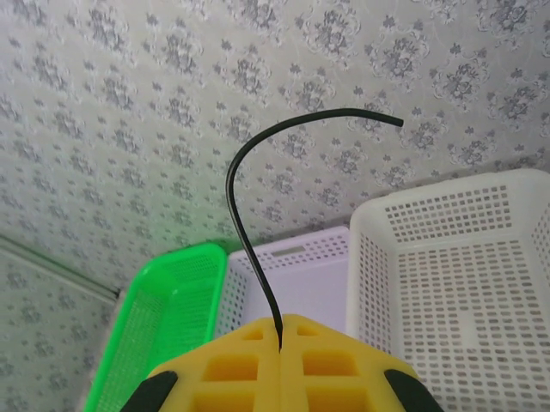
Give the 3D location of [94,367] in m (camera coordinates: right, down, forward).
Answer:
(-0.445, 0.397, 0.816)

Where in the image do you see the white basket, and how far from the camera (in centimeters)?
[464, 284], 48.2 centimeters

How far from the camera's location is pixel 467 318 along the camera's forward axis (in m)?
0.456

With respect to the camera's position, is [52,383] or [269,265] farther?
[52,383]

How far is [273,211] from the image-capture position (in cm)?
63.7

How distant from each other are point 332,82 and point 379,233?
0.833 ft

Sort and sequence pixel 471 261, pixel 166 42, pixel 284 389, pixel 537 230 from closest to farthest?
pixel 284 389 < pixel 166 42 < pixel 537 230 < pixel 471 261

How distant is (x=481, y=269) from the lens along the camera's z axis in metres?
0.482

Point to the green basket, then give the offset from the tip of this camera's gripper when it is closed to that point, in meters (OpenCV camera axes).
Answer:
[164,318], offset (-0.255, 0.220, 0.666)

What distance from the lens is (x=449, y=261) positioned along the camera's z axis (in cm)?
51.3

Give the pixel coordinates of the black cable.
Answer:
[233, 207]

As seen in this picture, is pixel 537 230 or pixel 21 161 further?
pixel 21 161

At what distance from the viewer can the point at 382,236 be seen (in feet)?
1.805

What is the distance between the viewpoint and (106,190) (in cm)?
62.2

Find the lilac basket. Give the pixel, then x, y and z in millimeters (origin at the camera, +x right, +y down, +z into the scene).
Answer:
(301, 284), at (47, 147, 630)

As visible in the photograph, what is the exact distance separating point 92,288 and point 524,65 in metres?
1.031

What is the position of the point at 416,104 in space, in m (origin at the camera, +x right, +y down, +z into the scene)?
(0.184, -0.135, 0.439)

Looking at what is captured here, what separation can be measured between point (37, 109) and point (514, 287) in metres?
0.720

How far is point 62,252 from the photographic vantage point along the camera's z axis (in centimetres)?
82.4

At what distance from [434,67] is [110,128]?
0.456 metres

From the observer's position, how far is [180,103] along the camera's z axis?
1.524 feet
